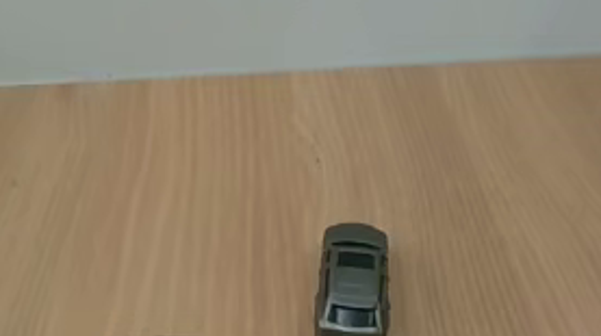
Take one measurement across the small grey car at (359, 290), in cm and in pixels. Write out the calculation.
Actual span ≈ 2.5 cm
Endpoints: (317, 290), (387, 290)
Apparent span = 387 − 317 = 70 px
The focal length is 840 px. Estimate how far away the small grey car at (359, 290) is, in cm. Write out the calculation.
Distance from the camera = focal length × actual span / apparent span = 840 × 2.5 / 70 = 30.0 cm
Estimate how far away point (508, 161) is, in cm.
39.5
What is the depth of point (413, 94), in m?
0.45
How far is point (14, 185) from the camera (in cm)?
40.2
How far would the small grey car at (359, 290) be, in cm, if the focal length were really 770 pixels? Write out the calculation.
Distance from the camera = focal length × actual span / apparent span = 770 × 2.5 / 70 = 27.5 cm
